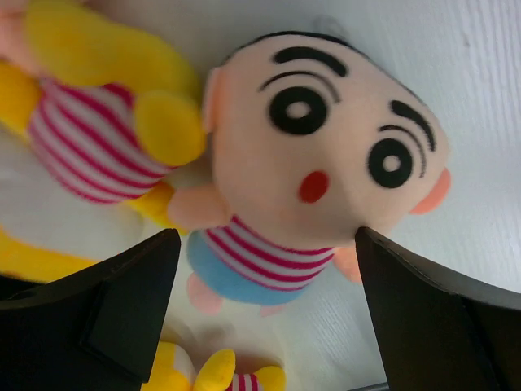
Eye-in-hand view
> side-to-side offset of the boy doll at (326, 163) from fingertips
Right: 2.3 centimetres.
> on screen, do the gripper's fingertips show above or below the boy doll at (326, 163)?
Below.
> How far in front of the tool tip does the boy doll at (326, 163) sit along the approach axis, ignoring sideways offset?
1.0 centimetres.
